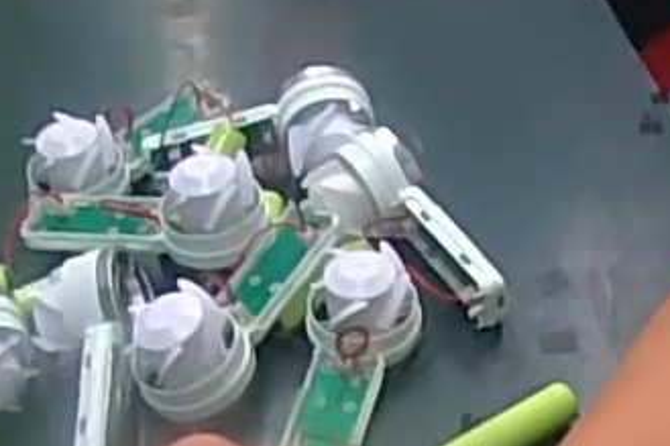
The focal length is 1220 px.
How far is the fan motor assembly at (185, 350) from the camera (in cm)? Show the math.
Opposite edges: (187, 279), (187, 423)
True span ≈ 4.8 cm
Span in pixels = 423 - 279 = 144 px
Depth = focal length × true span / span in pixels = 1220 × 4.8 / 144 = 40.7 cm
